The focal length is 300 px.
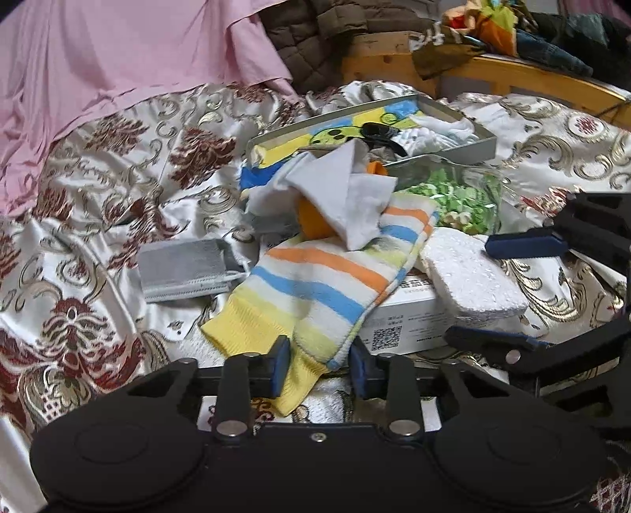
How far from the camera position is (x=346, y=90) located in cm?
64.4

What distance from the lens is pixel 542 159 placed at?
1.112ft

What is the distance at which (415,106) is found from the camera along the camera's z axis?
0.499 meters

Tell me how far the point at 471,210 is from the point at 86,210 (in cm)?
54.7

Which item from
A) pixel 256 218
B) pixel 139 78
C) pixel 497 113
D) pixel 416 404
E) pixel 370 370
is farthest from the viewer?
pixel 139 78

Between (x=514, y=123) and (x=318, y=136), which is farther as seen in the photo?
(x=318, y=136)

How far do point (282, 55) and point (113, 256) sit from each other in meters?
0.753

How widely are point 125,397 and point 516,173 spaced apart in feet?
1.581

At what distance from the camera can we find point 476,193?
9.84 inches

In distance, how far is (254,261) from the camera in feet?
0.900

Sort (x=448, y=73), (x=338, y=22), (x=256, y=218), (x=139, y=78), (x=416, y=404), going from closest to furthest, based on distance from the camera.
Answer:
(x=416, y=404) → (x=256, y=218) → (x=448, y=73) → (x=338, y=22) → (x=139, y=78)

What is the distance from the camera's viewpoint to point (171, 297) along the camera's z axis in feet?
0.737

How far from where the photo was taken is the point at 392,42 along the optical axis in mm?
598

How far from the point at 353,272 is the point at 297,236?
86 millimetres

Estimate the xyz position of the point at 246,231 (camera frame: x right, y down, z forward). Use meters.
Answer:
(-0.081, -0.046, 0.319)

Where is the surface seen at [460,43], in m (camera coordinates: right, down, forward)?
(0.315, -0.509, 0.451)

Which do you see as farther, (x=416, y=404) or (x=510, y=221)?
(x=510, y=221)

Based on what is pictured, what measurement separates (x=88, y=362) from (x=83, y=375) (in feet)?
0.056

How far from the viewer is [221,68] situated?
78.1cm

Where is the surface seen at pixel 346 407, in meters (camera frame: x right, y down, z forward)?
(0.014, 0.068, 0.138)

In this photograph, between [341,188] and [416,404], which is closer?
[416,404]

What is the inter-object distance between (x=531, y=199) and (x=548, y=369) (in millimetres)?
308

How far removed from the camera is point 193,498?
3.7 centimetres
